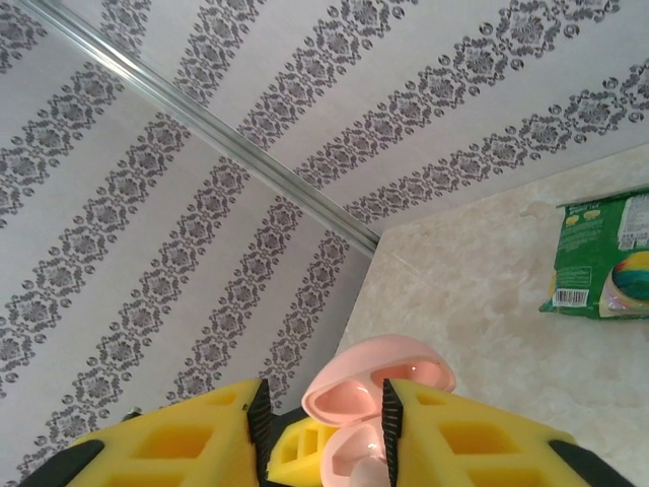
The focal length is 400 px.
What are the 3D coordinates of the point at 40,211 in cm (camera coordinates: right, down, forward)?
(-44.1, -5.6, 61.2)

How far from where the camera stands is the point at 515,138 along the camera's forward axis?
535 mm

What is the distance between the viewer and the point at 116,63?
0.695 meters

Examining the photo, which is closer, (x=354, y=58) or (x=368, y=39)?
(x=368, y=39)

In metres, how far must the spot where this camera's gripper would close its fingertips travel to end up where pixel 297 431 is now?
0.071

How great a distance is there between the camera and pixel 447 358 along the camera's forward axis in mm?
534

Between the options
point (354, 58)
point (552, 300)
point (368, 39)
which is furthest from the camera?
point (354, 58)

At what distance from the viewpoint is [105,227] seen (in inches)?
25.80

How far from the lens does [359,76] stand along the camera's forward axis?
55.2 centimetres

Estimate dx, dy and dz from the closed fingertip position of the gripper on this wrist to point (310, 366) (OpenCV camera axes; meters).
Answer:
(-0.029, 0.203, 0.707)

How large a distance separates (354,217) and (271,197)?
0.619 feet

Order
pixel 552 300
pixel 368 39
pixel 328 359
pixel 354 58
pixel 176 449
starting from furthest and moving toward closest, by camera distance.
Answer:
pixel 328 359, pixel 354 58, pixel 368 39, pixel 552 300, pixel 176 449

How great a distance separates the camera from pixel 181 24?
59.7 cm

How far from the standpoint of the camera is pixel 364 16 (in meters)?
0.474

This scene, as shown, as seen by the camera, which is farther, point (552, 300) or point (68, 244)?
point (68, 244)

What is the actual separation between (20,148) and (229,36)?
36.9 centimetres

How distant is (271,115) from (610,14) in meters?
0.486

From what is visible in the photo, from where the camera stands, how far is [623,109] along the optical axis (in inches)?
17.46

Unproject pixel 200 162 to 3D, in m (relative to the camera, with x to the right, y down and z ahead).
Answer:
(-0.237, -0.161, 0.757)

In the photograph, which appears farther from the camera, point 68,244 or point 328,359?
point 328,359

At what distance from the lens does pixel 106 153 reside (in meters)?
0.675

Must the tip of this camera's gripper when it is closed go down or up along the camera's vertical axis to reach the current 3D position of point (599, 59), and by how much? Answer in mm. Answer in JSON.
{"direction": "up", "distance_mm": 231}

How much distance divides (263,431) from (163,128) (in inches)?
29.37

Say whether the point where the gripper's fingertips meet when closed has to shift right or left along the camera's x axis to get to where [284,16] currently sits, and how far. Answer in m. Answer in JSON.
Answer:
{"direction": "left", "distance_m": 0.053}

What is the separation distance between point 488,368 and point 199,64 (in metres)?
0.630

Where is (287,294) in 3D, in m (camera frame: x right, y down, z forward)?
(-0.075, 0.094, 0.805)

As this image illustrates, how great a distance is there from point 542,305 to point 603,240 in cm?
9.8
